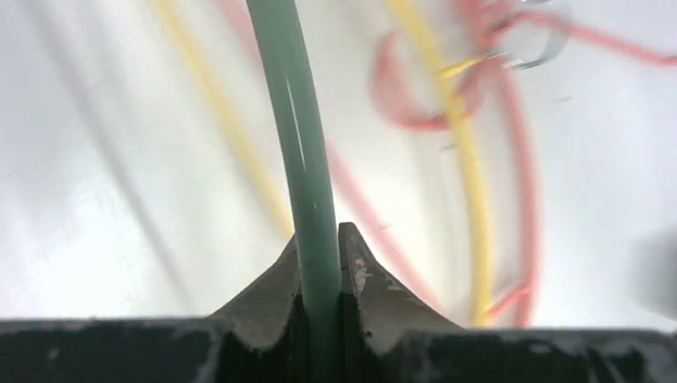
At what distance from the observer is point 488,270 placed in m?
0.298

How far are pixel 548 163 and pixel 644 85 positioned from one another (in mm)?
97

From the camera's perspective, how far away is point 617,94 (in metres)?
0.318

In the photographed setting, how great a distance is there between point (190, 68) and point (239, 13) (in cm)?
3.9

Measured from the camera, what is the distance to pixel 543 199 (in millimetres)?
308

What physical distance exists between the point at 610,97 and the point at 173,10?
11.11 inches

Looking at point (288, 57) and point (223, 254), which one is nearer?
point (288, 57)

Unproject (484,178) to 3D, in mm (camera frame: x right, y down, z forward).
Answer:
(91, -8, 294)

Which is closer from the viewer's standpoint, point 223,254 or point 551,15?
point 223,254

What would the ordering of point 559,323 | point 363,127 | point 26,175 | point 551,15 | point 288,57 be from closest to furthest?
1. point 288,57
2. point 26,175
3. point 363,127
4. point 551,15
5. point 559,323

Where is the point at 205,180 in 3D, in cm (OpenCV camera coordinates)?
(-7.0, -0.6, 24.6)

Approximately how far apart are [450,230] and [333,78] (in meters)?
0.116

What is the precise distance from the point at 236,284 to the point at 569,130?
234 millimetres

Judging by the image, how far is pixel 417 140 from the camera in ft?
0.914

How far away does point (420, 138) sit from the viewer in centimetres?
27.9

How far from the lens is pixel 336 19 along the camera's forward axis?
258 mm

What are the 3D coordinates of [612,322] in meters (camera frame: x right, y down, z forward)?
(0.194, 0.092, 0.335)

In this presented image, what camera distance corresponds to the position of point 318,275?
9.1 cm

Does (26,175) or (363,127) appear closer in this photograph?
(26,175)

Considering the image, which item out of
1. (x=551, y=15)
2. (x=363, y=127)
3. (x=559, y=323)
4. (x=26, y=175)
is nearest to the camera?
(x=26, y=175)

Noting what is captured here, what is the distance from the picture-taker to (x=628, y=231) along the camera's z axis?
0.331 meters

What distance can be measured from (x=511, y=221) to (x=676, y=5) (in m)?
0.199

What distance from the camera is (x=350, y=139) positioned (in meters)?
0.267
